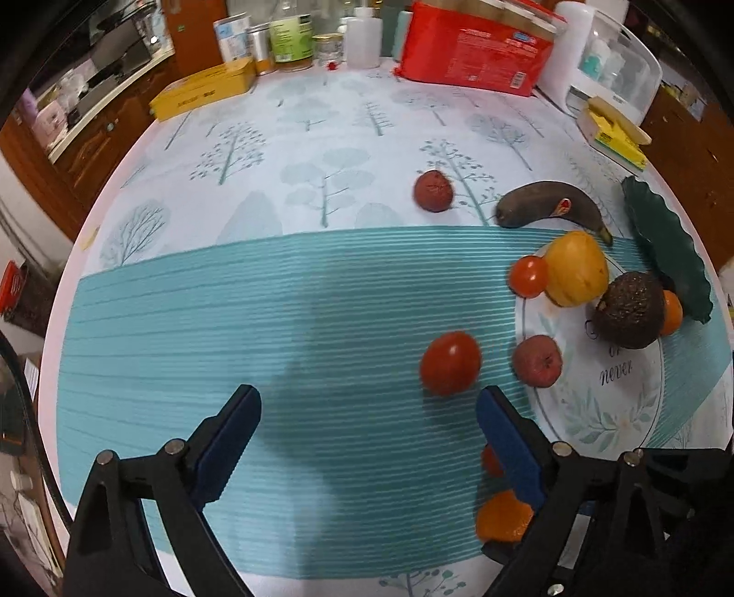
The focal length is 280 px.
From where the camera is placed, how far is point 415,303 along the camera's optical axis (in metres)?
0.17

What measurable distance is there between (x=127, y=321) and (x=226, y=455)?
16.8 centimetres

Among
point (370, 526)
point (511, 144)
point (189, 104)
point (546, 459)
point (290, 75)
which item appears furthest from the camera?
point (290, 75)

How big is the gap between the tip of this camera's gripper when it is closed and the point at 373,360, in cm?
2.9

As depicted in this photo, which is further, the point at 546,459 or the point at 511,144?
the point at 511,144

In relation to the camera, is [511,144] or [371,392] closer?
[371,392]

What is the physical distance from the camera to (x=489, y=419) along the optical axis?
3.77 inches

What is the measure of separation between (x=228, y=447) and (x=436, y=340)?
0.11 m

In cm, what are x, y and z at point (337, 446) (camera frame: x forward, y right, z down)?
(13.9, -1.5, 7.2)

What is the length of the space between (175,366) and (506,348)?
0.21 m

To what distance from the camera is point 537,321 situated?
0.17 metres

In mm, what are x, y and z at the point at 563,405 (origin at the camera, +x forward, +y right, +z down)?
(147, 132, 63)

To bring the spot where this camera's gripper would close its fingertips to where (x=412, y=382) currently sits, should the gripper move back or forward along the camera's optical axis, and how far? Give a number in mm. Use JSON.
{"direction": "forward", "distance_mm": 24}

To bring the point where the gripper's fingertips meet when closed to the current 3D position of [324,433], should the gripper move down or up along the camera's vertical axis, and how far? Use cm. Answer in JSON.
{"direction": "down", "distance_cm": 3.1}

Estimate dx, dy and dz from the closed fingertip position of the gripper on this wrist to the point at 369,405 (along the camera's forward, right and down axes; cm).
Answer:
(1.8, 0.2, 1.7)

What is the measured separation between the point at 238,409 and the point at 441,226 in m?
0.18

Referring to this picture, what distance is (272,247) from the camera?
189 mm

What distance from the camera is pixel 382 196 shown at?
0.21m

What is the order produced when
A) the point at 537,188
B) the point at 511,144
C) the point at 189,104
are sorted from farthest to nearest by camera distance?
the point at 189,104 > the point at 511,144 > the point at 537,188

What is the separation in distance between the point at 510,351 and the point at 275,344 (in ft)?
0.48

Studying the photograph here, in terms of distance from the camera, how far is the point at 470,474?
0.13m

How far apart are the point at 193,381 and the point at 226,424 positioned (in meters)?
0.09

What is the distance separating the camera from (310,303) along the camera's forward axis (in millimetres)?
172

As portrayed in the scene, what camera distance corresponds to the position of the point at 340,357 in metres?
0.16

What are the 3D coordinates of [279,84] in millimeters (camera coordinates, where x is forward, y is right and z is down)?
(327, -137, -363)

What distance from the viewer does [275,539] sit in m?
0.11

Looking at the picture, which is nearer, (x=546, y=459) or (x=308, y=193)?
(x=546, y=459)
